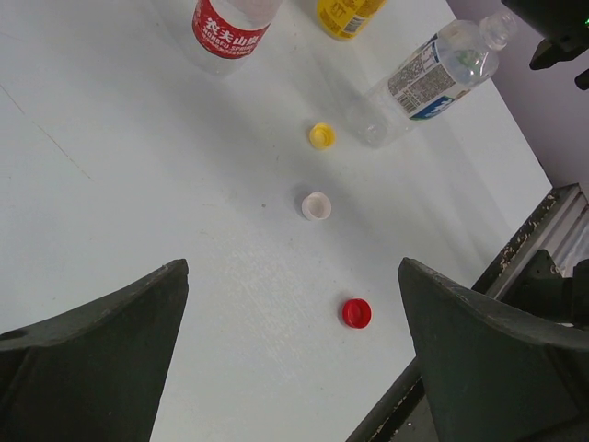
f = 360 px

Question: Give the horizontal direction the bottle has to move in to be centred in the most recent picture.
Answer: left

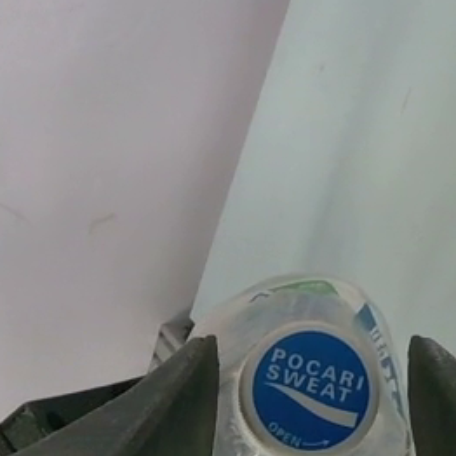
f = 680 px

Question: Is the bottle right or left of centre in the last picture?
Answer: right

